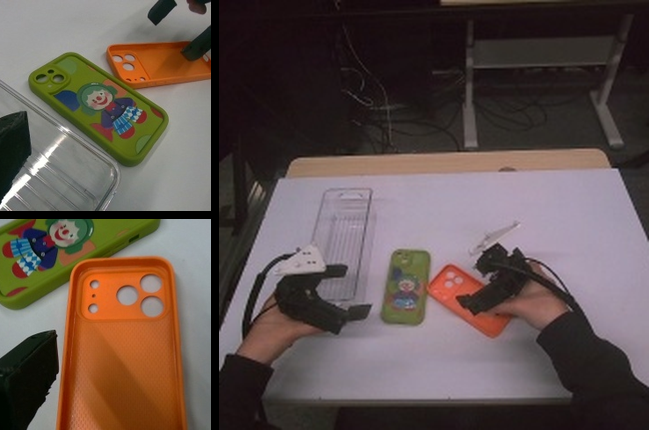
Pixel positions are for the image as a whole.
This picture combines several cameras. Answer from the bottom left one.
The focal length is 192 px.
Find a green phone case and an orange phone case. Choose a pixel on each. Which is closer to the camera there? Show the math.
Green phone case: pixel (57, 249), depth: about 15.4 cm
Orange phone case: pixel (123, 360), depth: about 13.0 cm
Depths: 13.0 < 15.4
Closer to the camera: orange phone case
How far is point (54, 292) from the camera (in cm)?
15.4
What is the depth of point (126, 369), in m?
0.127
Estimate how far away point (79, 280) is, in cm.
14.8
